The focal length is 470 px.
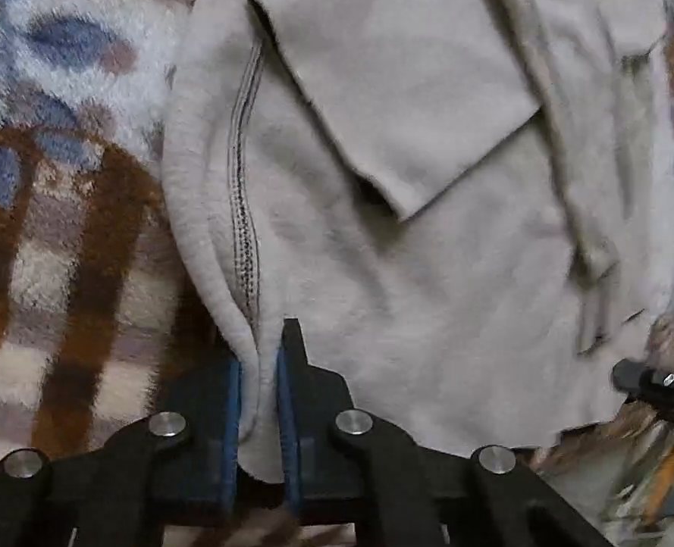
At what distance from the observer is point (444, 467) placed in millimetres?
74

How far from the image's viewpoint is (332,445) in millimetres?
76

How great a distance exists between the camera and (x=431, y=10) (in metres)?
0.15

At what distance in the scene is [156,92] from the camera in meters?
0.11

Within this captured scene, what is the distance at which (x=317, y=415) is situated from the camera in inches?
3.27

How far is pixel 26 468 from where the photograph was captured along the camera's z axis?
0.184ft

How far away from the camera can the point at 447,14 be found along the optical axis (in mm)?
148
